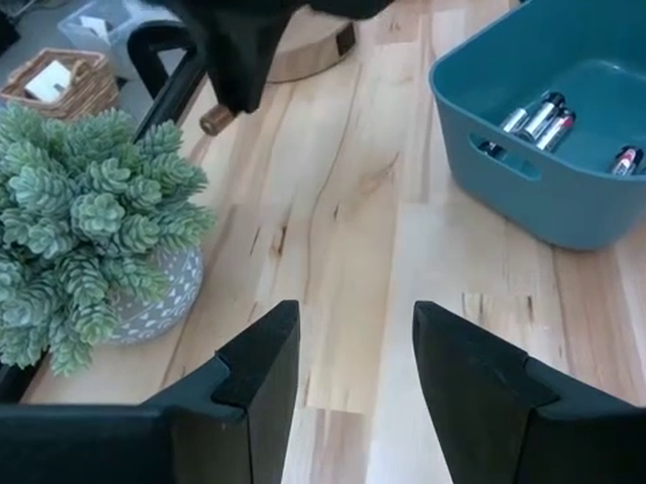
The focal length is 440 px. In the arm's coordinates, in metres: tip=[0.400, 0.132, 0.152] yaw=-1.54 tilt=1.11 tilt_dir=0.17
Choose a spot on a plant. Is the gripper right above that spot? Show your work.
Plant: at (47, 215)
Going straight down, the gripper lands at: (415, 473)
Gap right in the image ~ -0.131 m
Gap up in the image ~ 0.075 m
Image right, in the arm's axes = (cos(yaw), sin(yaw)) = (cos(-1.54), sin(-1.54)) = (0.031, -1.000)
Image up, in the arm's axes = (-sin(yaw), cos(yaw)) = (1.000, 0.031)
Move = gap right * image right + gap up * image up = -0.131 * (0.031, -1.000) + 0.075 * (1.000, 0.031) = (0.071, 0.133) m
Target = tip + move = (0.400, 0.132) + (0.071, 0.133) = (0.471, 0.265) m
Length of the move = sqrt(0.071**2 + 0.133**2) = 0.151 m
Lined up (within 0.02 m)? 0.151 >= 0.02, so no
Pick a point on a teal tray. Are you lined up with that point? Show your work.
Teal tray: at (642, 61)
Going straight down, the gripper lands at: (415, 473)
Gap right in the image ~ 0.210 m
Gap up in the image ~ 0.262 m
Image right, in the arm's axes = (cos(yaw), sin(yaw)) = (cos(-1.54), sin(-1.54)) = (0.031, -1.000)
Image up, in the arm's axes = (-sin(yaw), cos(yaw)) = (1.000, 0.031)
Move = gap right * image right + gap up * image up = 0.210 * (0.031, -1.000) + 0.262 * (1.000, 0.031) = (0.269, -0.202) m
Target = tip + move = (0.400, 0.132) + (0.269, -0.202) = (0.669, -0.070) m
Length of the move = sqrt(0.269**2 + (-0.202)**2) = 0.336 m
Lined up (within 0.02 m)? 0.336 >= 0.02, so no
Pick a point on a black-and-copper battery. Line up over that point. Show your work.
Black-and-copper battery: at (559, 128)
Going straight down, the gripper lands at: (415, 473)
Gap right in the image ~ 0.133 m
Gap up in the image ~ 0.209 m
Image right, in the arm's axes = (cos(yaw), sin(yaw)) = (cos(-1.54), sin(-1.54)) = (0.031, -1.000)
Image up, in the arm's axes = (-sin(yaw), cos(yaw)) = (1.000, 0.031)
Move = gap right * image right + gap up * image up = 0.133 * (0.031, -1.000) + 0.209 * (1.000, 0.031) = (0.213, -0.127) m
Target = tip + move = (0.400, 0.132) + (0.213, -0.127) = (0.613, 0.005) m
Length of the move = sqrt(0.213**2 + (-0.127)**2) = 0.248 m
Lined up before the move (within 0.02 m)? 0.248 >= 0.02, so no
